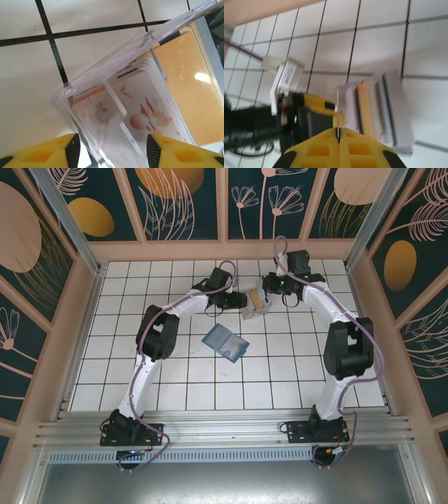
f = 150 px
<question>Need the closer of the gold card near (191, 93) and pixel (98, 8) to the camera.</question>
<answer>gold card near (191, 93)</answer>
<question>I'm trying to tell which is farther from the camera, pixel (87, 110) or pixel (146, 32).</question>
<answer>pixel (146, 32)</answer>
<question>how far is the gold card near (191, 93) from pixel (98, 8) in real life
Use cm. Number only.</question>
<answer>10.0</answer>
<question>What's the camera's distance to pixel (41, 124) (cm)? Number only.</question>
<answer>9.5</answer>
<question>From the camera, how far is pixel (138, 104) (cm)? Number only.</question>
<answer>8.7</answer>
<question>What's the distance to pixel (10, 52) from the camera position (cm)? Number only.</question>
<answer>8.9</answer>
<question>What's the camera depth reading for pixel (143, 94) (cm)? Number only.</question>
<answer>8.5</answer>
